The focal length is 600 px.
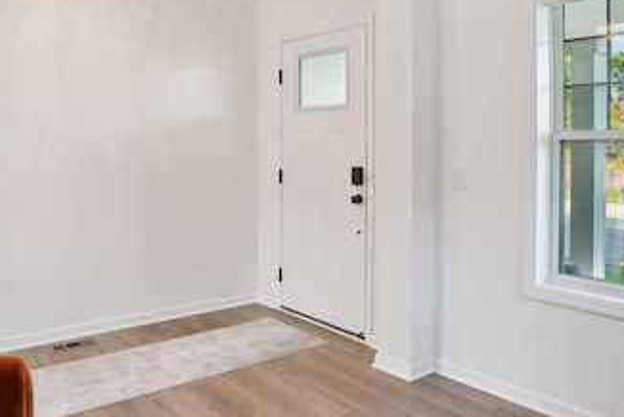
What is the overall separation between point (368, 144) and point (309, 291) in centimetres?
122

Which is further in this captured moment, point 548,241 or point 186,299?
point 186,299

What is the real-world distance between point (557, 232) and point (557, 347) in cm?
55

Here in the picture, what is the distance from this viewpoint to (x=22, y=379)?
1.99 m

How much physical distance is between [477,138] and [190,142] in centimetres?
220

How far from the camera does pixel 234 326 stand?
4357mm

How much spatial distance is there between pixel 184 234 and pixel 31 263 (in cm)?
108

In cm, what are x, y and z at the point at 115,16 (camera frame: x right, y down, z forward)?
(-136, -133, 402)

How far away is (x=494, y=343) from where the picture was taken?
3.29 m

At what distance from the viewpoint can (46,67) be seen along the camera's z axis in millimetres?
3779

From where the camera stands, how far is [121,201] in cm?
420

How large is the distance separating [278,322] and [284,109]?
1576 mm

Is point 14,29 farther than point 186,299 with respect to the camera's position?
No

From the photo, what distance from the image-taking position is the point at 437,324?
357cm

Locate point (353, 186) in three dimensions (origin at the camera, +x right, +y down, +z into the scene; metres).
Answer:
(0.27, -0.16, 4.10)

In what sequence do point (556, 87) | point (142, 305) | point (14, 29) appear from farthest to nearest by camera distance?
point (142, 305), point (14, 29), point (556, 87)

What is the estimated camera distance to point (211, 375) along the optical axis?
3498 mm

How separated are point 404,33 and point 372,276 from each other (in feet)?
5.22

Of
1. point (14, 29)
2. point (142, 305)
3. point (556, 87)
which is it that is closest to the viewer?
point (556, 87)

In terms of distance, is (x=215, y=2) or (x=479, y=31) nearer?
(x=479, y=31)

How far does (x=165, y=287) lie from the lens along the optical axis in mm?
4484

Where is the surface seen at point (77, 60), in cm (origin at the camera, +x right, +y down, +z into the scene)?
(-156, -99, 389)

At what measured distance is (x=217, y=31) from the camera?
4538mm
